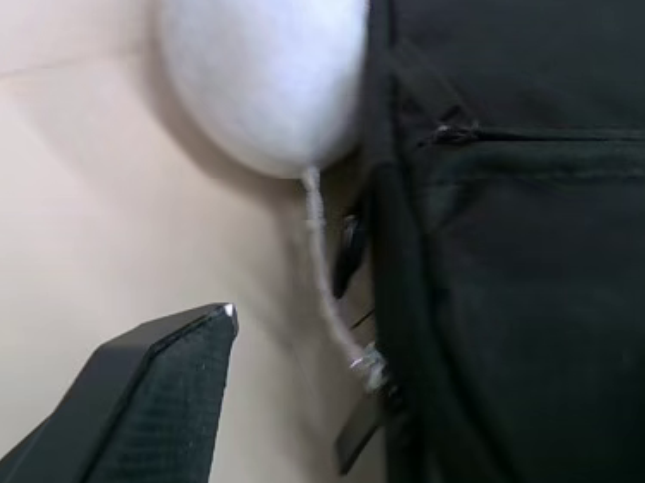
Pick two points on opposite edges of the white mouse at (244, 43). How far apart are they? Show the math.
Actual size ≈ 5.6 cm
Endpoints: (164, 56), (365, 26)
Size in pixels = sqrt((365 - 164)^2 + (56 - 26)^2) = 203 px
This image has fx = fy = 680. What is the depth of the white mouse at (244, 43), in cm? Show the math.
Distance from the camera = focal length * actual size / size in pixels = 680 * 5.6 / 203 = 18.8 cm
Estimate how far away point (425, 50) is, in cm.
17.9
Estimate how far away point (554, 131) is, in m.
0.166
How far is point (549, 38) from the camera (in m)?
0.197
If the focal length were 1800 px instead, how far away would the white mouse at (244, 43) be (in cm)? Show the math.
Distance from the camera = focal length * actual size / size in pixels = 1800 * 5.6 / 203 = 49.7 cm
